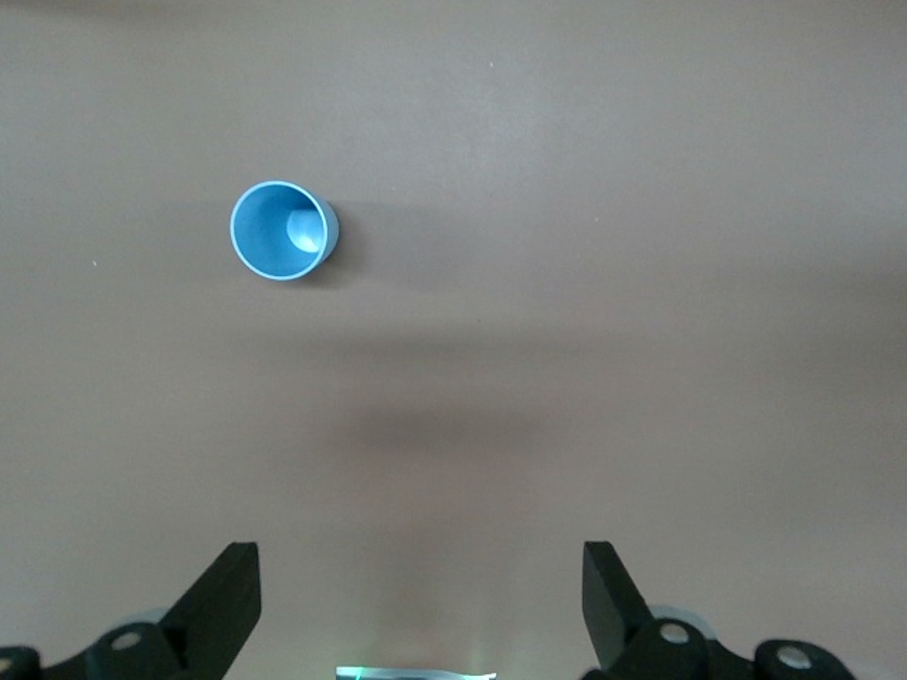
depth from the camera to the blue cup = 54.1 cm
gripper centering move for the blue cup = 16.1 cm to the left / 14.3 cm up
